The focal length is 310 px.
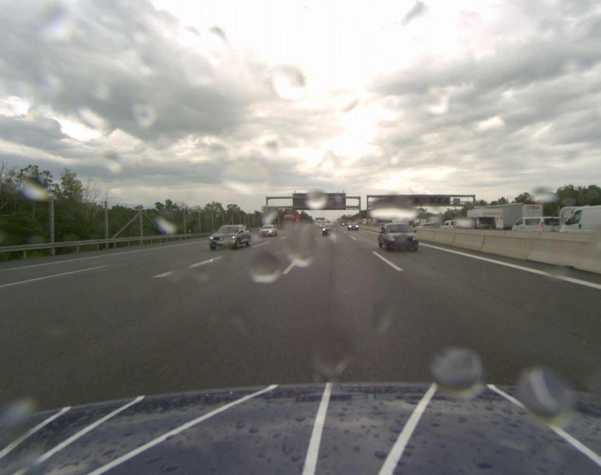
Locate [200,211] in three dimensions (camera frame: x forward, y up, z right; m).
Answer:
(54.39, 4.37, -16.33)

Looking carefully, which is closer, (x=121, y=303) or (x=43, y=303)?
(x=121, y=303)

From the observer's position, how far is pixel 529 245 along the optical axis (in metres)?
10.3

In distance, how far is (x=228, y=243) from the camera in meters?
20.2

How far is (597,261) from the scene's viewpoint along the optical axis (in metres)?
7.51

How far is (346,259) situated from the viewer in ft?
43.4

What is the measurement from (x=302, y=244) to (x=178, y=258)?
31.9 ft

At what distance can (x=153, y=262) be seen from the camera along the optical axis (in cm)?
1512

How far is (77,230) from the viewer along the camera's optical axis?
68.6m

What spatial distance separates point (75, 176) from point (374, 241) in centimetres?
7363

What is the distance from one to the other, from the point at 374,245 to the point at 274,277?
10.6 metres

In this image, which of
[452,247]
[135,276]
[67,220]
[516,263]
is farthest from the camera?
[67,220]

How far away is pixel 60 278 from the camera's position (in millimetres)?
11579

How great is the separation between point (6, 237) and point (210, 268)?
193 ft

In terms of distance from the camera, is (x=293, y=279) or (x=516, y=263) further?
(x=516, y=263)

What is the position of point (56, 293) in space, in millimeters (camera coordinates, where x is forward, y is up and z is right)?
(8945, -1436, -6261)

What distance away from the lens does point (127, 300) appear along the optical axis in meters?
7.69

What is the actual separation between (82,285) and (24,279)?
3440 mm

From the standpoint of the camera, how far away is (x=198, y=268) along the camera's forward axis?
12163 mm

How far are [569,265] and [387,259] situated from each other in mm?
5880

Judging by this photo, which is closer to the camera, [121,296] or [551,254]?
[121,296]

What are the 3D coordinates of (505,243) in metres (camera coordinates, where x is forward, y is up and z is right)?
(11.91, -0.23, 8.29)

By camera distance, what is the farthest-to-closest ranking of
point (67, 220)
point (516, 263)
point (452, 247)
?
1. point (67, 220)
2. point (452, 247)
3. point (516, 263)
